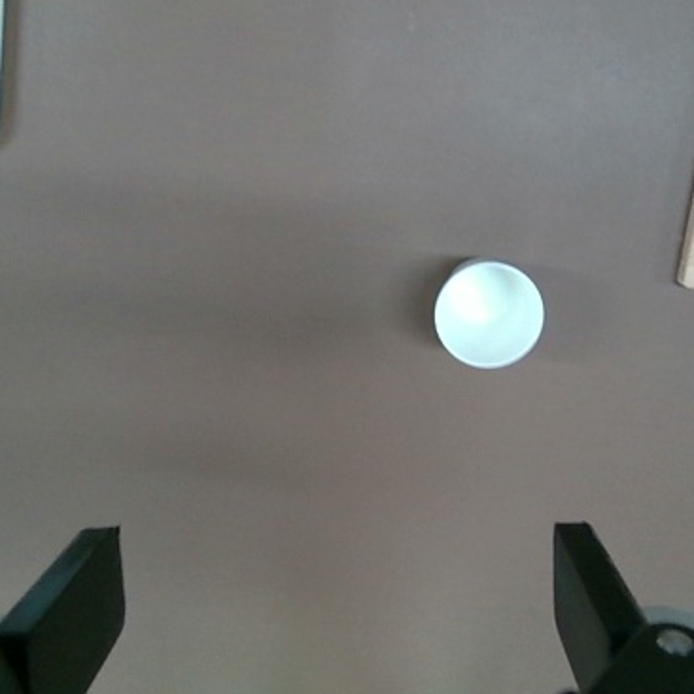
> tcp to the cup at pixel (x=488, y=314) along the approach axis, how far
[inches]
The forward offset of the cup at pixel (x=488, y=314) from the gripper's fingertips along the tool axis is 16.6 in.
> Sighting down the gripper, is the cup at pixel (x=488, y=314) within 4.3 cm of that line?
nope
